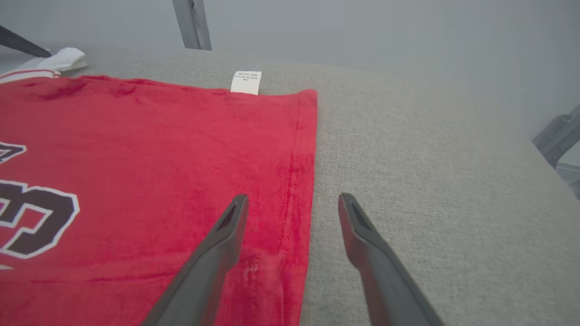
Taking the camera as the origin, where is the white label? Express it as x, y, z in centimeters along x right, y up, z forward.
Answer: (-4.1, 9.8, 21.3)
